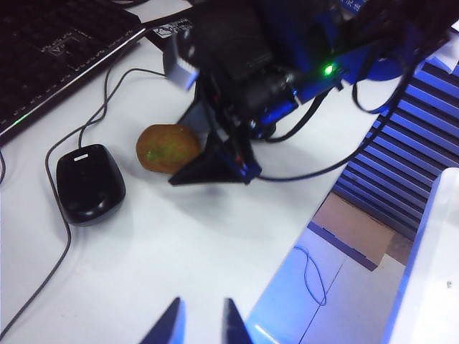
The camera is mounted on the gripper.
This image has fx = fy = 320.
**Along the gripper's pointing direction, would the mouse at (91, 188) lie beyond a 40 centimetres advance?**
Nope

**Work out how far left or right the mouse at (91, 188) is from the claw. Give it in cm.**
Left: 12.7 centimetres

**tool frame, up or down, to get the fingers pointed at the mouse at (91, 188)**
Down

